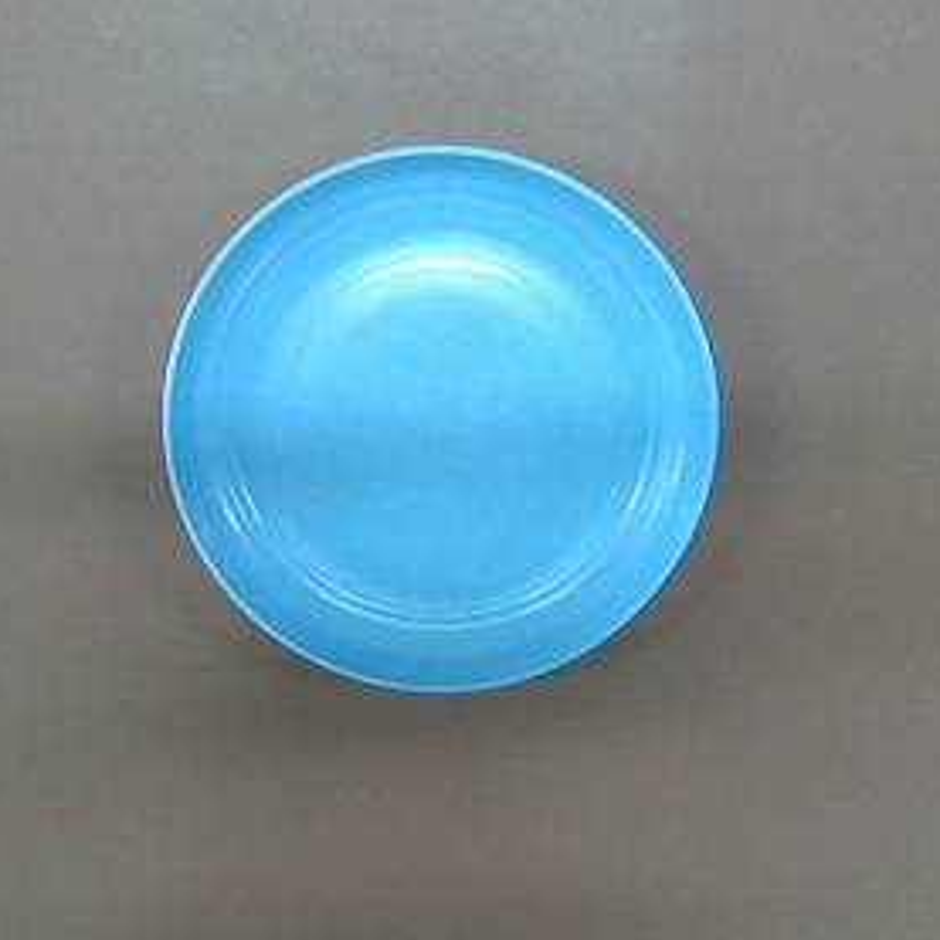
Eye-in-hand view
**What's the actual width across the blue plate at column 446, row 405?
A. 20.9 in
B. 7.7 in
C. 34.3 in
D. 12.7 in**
B.

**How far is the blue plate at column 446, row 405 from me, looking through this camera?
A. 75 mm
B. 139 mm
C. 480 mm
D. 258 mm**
C.

